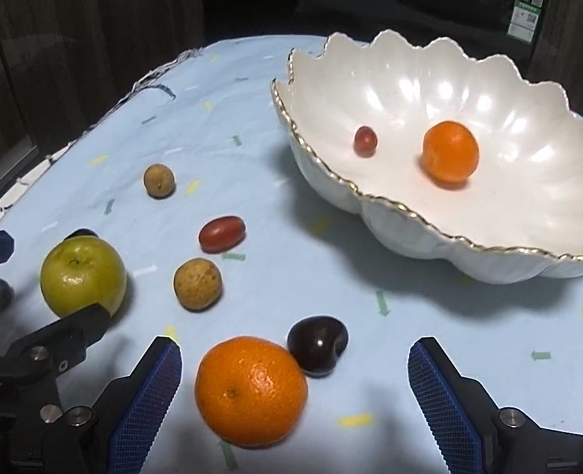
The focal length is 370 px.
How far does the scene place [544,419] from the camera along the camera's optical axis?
0.144 m

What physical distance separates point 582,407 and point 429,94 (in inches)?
11.62

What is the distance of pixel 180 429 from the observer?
5.76 inches

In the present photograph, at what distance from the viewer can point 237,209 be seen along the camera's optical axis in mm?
242

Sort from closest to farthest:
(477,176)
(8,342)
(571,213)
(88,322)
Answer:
(88,322) → (8,342) → (571,213) → (477,176)

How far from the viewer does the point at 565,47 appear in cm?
40.1

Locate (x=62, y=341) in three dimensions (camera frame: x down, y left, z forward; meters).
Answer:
(0.038, 0.085, 0.114)

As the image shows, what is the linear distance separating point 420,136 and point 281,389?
0.247 metres

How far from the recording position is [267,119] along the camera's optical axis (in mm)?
316

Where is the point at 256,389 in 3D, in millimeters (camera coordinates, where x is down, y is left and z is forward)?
(56, 13, 129)

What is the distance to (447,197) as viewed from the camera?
246mm

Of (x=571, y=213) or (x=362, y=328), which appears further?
(x=571, y=213)

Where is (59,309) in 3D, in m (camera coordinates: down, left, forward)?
(0.036, 0.114, 0.155)

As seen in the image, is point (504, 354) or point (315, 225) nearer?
point (504, 354)

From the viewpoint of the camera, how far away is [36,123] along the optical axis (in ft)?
1.330

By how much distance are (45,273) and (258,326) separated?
11.4 centimetres

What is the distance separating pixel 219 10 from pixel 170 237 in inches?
22.07

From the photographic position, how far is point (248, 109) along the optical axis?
0.326m

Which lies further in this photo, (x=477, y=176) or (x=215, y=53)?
(x=215, y=53)

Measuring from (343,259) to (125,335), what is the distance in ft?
0.426

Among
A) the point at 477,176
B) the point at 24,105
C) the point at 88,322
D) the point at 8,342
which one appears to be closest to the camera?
the point at 88,322

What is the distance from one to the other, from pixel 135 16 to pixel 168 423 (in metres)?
0.606

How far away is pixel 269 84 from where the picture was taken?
0.360 meters
